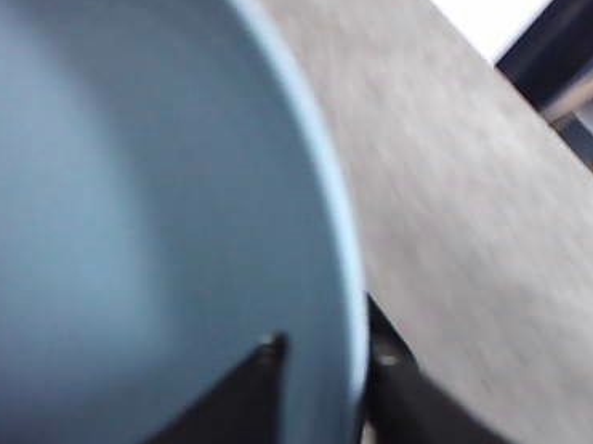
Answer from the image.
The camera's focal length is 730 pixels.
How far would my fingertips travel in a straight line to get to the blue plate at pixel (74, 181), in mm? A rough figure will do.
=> 91 mm.
